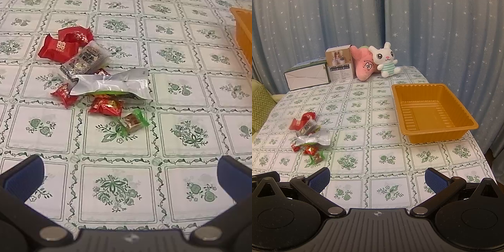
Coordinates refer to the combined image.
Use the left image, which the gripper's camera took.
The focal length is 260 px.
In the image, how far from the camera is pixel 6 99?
366 millimetres

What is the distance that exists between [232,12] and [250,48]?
10.3cm

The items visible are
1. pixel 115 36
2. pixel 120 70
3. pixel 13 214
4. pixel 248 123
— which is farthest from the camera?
pixel 115 36

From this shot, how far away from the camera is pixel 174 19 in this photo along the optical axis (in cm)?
55.0

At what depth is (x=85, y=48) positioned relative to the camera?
0.407m

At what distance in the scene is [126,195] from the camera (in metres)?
0.300

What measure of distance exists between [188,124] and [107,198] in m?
0.160

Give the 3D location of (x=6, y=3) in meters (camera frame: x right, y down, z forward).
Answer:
(-0.288, -0.283, 0.533)

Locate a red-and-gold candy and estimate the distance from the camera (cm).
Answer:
(107,106), 35.6 cm

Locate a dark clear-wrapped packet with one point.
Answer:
(84, 59)

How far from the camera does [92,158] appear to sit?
1.066ft

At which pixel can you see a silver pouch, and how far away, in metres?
(112, 84), 0.359 metres

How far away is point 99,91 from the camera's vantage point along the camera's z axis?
1.162 feet

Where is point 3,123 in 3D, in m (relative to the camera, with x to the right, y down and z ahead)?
(-0.168, 0.000, 0.339)

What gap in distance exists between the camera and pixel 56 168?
1.019 ft

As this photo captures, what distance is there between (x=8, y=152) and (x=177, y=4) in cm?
51.7

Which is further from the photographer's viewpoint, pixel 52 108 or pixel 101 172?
pixel 52 108

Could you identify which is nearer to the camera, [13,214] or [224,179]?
[13,214]

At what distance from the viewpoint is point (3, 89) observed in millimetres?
377

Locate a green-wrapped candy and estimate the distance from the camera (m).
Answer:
[133,122], 0.349 m

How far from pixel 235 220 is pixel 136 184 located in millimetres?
246
